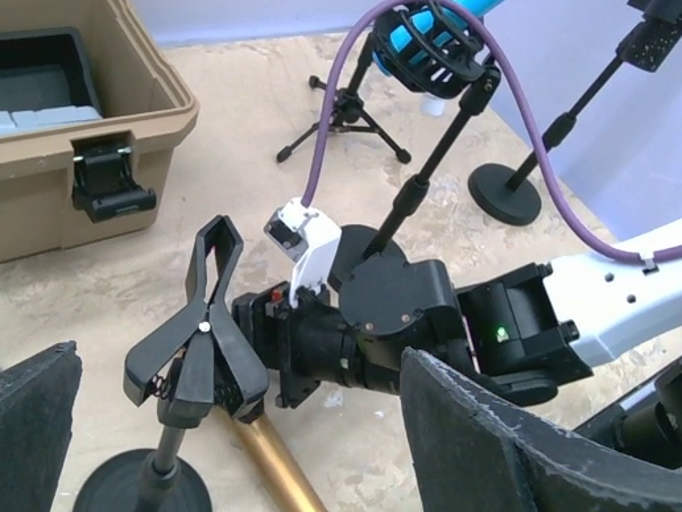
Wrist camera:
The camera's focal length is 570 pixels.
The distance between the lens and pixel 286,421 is 20.7 inches.
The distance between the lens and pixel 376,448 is 21.4 inches.
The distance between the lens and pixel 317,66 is 35.5 inches.
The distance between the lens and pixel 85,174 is 17.2 inches.
